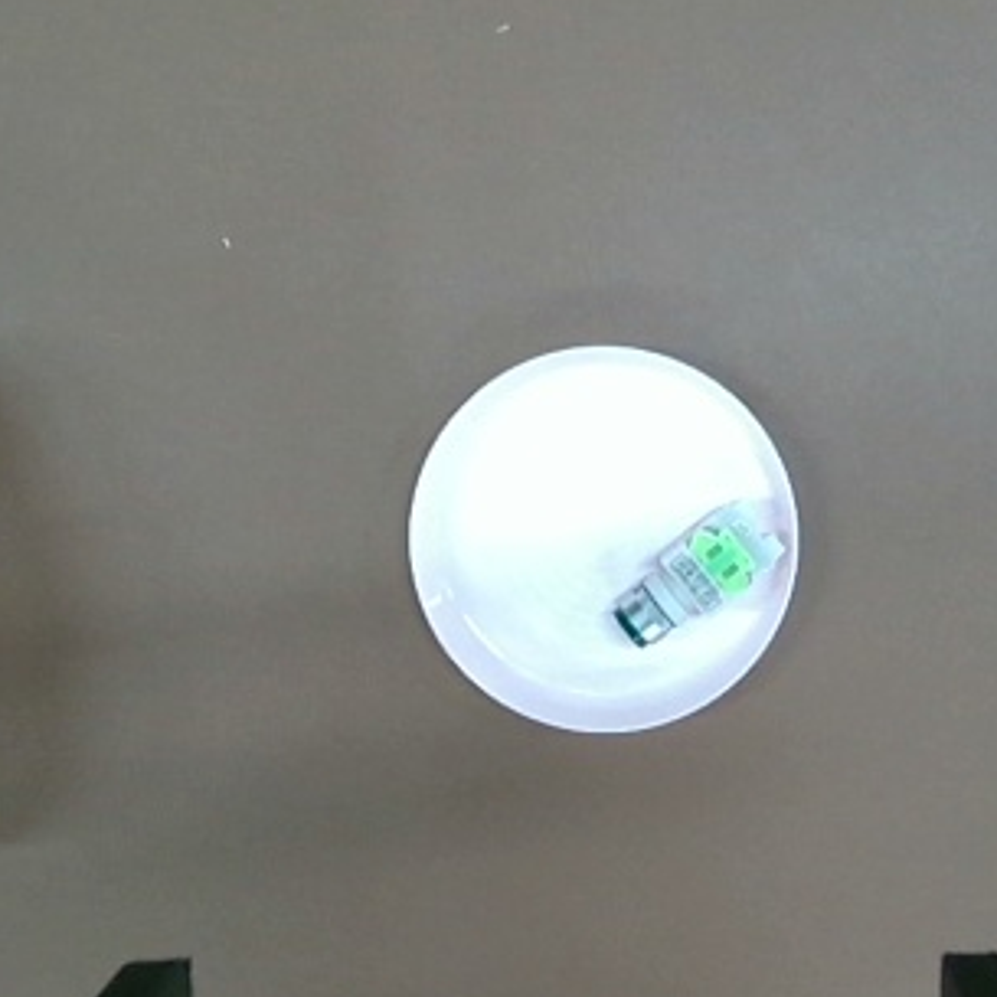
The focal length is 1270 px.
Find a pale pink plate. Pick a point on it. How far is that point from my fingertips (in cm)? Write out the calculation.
Where the fingertips would meet: pixel (568, 976), depth ≈ 16.4 cm
Pale pink plate: pixel (531, 547), depth ≈ 61.2 cm
Forward = object depth - fingertip depth = 61.2 - 16.4 = 44.8 cm
Right of the fingertips ≈ -4.8 cm
Down from the fingertips ≈ -4.4 cm
Straight-line distance = sqrt(forward^2 + right^2 + down^2) = sqrt(44.8^2 + (-4.8)^2 + (-4.4)^2) = 45.3 cm
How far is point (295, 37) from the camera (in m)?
0.599
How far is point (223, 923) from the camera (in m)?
0.641
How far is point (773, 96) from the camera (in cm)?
59.6
